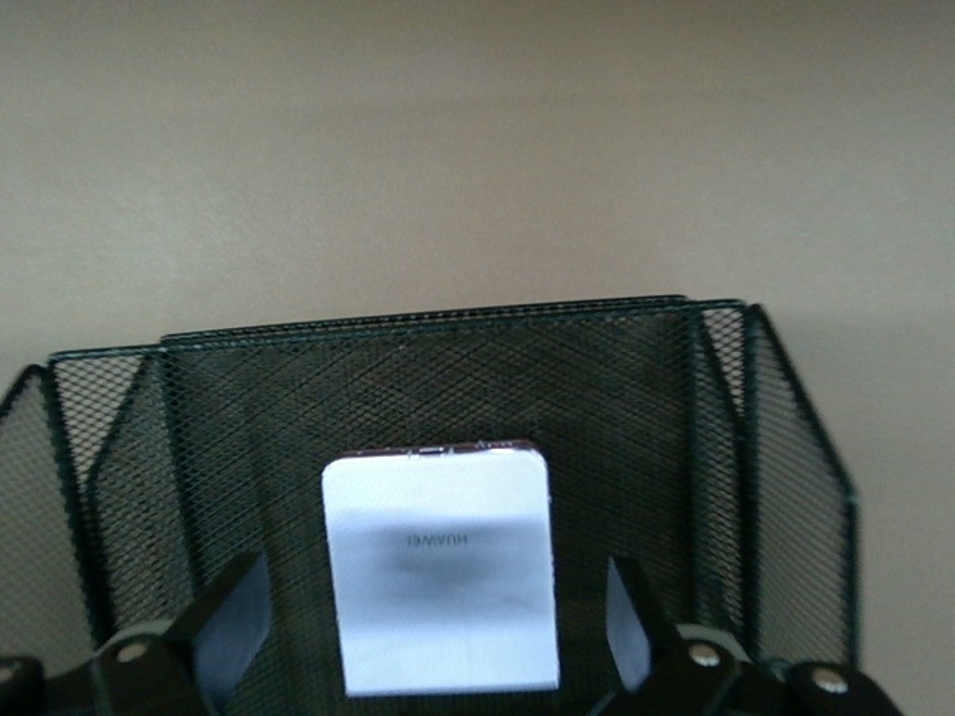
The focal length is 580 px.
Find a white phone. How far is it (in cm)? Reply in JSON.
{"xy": [439, 530], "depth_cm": 18.8}
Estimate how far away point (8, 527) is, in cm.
17.3
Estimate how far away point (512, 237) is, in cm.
25.8
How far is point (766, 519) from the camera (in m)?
0.19
